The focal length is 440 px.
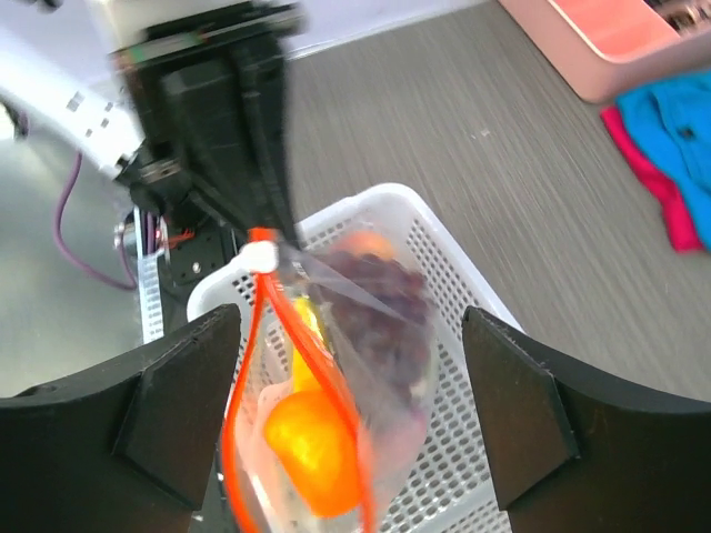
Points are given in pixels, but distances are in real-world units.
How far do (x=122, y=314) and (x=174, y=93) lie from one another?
1.541 feet

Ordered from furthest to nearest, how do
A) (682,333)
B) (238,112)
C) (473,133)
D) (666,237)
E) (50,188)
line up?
1. (50,188)
2. (473,133)
3. (666,237)
4. (682,333)
5. (238,112)

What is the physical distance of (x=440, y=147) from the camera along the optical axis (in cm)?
59.7

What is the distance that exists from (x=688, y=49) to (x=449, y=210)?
0.37 meters

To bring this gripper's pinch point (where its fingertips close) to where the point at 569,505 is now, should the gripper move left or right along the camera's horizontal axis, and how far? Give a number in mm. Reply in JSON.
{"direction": "right", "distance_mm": 41}

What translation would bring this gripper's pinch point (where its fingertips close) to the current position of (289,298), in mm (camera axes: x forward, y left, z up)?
(74, 32, 2)

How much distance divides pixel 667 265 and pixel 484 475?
12.62 inches

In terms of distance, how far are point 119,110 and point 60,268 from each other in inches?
10.82

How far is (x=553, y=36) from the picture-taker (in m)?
0.59

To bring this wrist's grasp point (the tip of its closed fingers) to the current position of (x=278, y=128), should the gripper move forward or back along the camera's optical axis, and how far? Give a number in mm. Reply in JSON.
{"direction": "forward", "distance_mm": 51}

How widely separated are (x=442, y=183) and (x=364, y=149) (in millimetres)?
121

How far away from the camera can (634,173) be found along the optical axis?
0.55 m

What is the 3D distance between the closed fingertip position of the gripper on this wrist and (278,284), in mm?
79

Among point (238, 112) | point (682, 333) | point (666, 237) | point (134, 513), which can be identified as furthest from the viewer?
point (666, 237)

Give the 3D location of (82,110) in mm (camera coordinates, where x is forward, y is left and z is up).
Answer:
(418, 267, 151)

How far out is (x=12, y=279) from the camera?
1.932 feet

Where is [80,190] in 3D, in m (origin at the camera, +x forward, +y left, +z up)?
(0.640, 0.411, 0.112)

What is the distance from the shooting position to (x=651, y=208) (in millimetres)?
530

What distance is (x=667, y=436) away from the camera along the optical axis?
52mm

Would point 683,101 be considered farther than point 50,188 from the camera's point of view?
No

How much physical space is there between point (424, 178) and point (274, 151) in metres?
0.40

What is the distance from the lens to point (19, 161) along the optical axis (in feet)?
2.21

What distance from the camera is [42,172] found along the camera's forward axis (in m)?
0.66

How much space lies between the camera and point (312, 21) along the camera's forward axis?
71.0 centimetres

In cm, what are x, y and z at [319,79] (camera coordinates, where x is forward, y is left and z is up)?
(67.1, 5.9, 28.9)

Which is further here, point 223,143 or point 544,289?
point 544,289
